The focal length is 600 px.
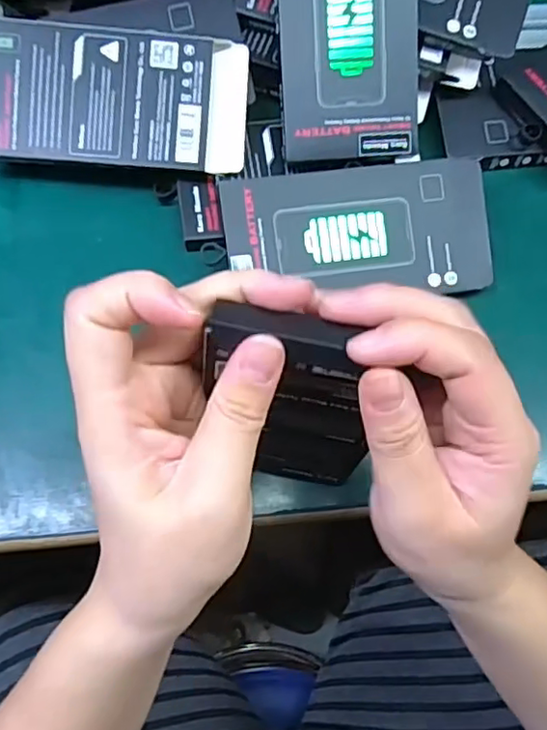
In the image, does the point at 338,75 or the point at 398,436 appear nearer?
the point at 398,436

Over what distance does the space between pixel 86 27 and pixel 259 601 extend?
2.641 ft

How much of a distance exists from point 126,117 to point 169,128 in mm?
25

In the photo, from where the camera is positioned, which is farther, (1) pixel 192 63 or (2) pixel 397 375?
(1) pixel 192 63

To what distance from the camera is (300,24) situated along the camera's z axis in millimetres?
345

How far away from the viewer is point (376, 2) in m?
0.345

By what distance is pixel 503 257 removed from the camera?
37.6cm

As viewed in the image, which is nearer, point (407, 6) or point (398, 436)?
point (398, 436)

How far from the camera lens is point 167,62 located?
35.2cm

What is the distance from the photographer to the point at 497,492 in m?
0.209

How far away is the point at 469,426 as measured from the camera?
0.207 m

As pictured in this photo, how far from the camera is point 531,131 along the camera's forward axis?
1.240 ft

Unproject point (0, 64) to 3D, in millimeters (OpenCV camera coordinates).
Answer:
(-155, -169, 345)

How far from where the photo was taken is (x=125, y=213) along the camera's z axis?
14.50 inches

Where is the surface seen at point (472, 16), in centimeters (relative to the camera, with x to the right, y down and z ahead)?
(11.4, -20.0, 36.1)

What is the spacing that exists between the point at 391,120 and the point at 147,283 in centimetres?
22.9

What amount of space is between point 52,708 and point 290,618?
0.760m

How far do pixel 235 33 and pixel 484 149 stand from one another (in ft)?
0.551

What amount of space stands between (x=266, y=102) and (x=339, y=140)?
5.9 cm

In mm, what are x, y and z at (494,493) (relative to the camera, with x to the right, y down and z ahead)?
(76, 45, 209)

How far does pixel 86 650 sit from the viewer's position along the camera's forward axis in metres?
0.217
